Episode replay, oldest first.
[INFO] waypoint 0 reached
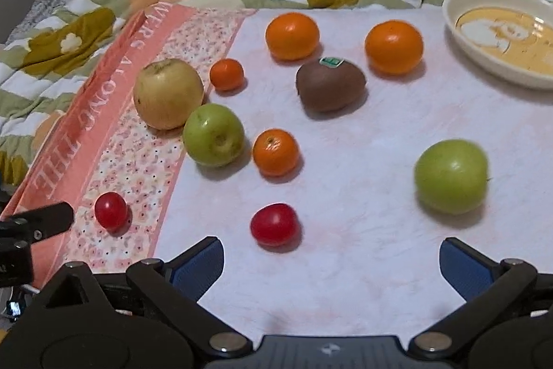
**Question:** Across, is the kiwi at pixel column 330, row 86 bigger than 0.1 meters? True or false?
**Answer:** False

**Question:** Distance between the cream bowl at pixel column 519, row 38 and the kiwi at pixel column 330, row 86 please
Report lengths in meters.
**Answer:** 0.261 meters

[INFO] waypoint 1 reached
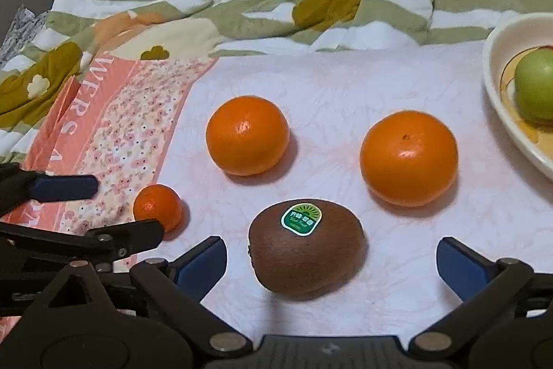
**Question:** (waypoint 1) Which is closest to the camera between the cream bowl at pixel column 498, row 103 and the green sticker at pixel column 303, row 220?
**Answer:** The green sticker

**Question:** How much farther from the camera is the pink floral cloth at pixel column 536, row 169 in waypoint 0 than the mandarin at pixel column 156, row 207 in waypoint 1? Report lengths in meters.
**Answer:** 0.052 meters

